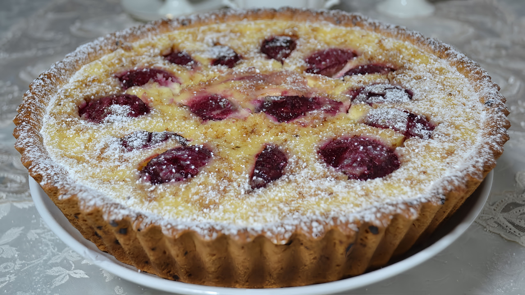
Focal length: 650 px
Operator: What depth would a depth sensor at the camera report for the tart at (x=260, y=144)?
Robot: About 0.32 m
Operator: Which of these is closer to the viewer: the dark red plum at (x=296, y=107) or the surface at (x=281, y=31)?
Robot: The dark red plum at (x=296, y=107)
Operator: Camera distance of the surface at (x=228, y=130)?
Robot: About 0.33 m
